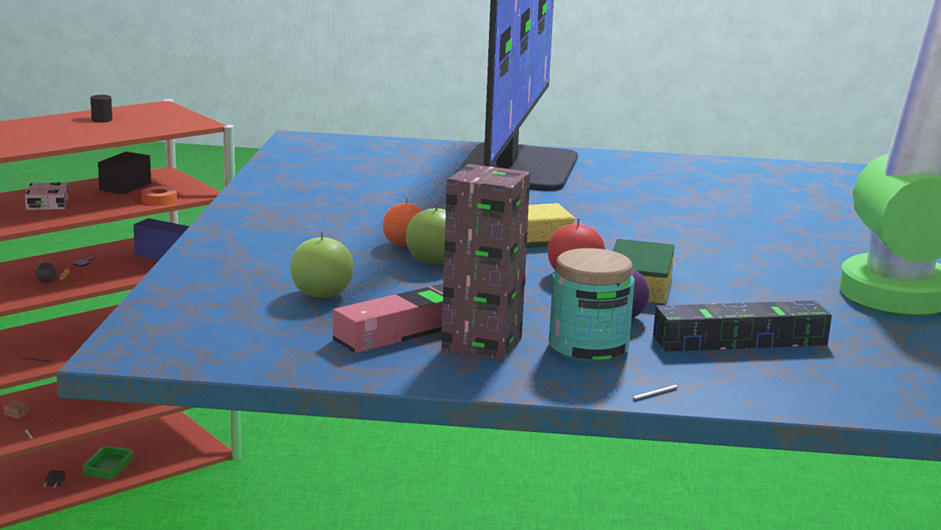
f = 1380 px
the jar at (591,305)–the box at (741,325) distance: 0.6 feet
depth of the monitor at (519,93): 6.9 feet
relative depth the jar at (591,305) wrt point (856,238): -1.5 feet
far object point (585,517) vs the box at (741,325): Point (585,517)
